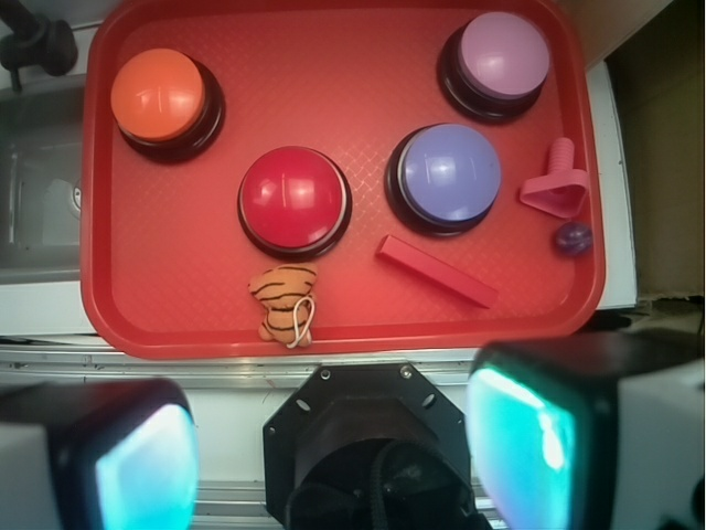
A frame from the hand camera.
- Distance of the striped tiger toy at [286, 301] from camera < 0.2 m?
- no
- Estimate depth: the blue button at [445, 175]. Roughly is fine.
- 0.26 m or so.
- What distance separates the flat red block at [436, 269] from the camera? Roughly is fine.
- Estimated at 0.26 m.
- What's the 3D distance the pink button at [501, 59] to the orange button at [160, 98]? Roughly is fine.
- About 0.25 m, straight-line.
